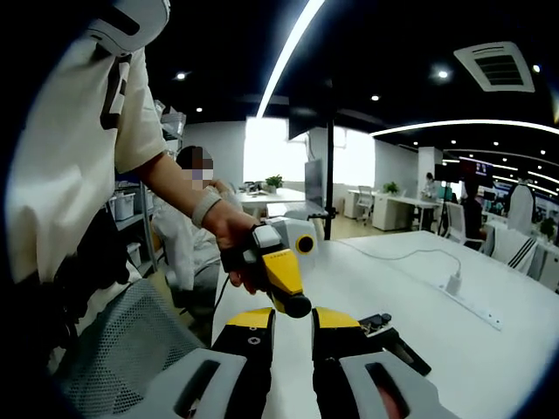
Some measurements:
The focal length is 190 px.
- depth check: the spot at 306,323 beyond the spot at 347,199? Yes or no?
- No
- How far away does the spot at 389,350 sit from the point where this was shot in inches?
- About 7.9 inches
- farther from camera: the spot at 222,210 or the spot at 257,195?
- The spot at 257,195
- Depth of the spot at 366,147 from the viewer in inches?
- About 185.2 inches
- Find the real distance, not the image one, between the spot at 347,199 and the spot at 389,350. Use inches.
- About 189.8 inches
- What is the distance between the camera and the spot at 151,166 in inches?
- About 10.0 inches
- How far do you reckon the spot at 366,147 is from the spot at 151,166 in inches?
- About 215.2 inches
